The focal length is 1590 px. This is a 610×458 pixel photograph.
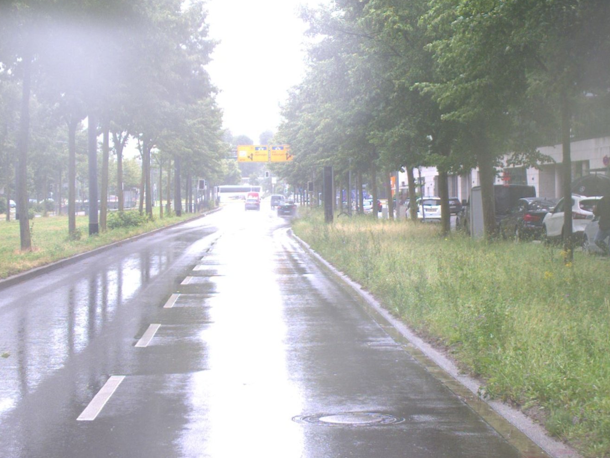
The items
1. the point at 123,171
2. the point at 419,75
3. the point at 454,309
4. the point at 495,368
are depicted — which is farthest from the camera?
the point at 123,171

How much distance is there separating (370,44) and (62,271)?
11401mm

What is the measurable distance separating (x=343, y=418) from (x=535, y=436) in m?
1.57

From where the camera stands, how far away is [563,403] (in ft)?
35.5

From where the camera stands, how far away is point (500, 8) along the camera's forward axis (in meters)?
25.9

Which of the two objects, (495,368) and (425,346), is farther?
(425,346)

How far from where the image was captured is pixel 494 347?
15555 millimetres

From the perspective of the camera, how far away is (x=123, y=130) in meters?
60.8

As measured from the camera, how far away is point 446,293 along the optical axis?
21.9m

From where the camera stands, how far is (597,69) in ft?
77.3

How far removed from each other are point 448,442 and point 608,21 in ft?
57.4

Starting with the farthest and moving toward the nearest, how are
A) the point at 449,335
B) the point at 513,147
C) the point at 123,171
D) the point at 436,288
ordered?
the point at 123,171 > the point at 513,147 > the point at 436,288 > the point at 449,335

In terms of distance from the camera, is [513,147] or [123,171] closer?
[513,147]

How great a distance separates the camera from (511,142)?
3835 centimetres

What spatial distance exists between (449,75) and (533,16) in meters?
14.5

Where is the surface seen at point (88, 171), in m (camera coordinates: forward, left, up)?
(50.78, 6.88, 1.82)

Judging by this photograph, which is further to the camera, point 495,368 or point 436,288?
point 436,288

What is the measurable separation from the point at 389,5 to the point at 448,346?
23321 millimetres

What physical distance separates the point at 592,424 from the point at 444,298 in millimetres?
11406

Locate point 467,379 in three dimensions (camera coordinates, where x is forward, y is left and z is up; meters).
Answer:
(13.95, -1.42, -1.31)

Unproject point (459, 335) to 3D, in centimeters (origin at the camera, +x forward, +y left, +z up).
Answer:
(1726, -168, -114)

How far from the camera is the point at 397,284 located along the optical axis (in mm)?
23251

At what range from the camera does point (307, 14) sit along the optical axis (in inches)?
1562
